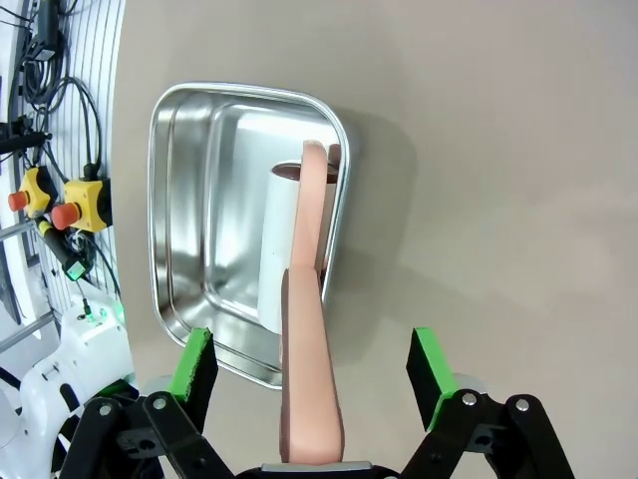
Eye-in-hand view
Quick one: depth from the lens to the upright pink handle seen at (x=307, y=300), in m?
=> Somewhere near 0.155 m.
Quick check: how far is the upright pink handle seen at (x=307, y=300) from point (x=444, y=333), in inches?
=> Approximately 4.8 in.
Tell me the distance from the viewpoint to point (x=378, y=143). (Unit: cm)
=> That's 20.8 cm.
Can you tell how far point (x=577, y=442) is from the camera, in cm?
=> Somewhere near 21.4 cm.
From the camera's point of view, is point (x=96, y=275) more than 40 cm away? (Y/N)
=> Y
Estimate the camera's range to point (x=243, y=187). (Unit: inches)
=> That's 9.9 in.
